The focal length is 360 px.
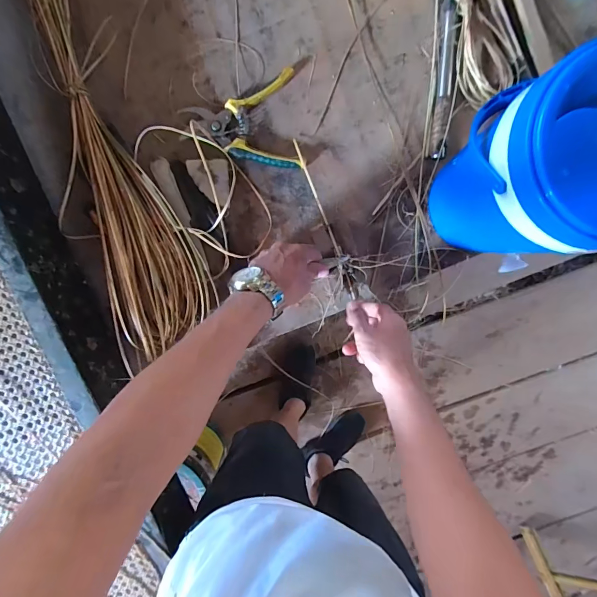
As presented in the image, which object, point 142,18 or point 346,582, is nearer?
point 346,582

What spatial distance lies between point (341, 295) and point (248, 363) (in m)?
0.788

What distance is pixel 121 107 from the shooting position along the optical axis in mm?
532

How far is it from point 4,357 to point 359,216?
0.515 metres

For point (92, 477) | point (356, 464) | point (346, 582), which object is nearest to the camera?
point (92, 477)

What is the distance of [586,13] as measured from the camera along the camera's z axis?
1.773ft

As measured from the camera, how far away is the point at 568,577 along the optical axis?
1.241m

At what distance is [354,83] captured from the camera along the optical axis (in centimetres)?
53.3

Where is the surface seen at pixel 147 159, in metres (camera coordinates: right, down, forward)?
(-0.228, -0.210, 0.540)

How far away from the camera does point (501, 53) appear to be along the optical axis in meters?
0.506

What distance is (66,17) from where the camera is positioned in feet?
1.644

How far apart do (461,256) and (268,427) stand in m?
0.535

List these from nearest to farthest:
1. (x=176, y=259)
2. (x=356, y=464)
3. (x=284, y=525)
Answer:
(x=284, y=525) < (x=176, y=259) < (x=356, y=464)

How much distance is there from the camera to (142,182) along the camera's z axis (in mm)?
501

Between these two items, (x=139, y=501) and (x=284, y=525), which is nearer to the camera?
(x=139, y=501)

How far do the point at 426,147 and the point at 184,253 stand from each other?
15.28 inches

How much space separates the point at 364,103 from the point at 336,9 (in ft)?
0.448

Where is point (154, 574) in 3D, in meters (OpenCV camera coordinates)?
(-0.205, 0.392, 0.506)

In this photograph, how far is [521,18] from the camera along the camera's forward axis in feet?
1.632

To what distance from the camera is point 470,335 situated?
4.066 feet

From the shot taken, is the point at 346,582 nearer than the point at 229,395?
Yes

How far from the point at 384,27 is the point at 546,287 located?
106.1cm

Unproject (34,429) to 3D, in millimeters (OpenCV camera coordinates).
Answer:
(-347, 172, 469)
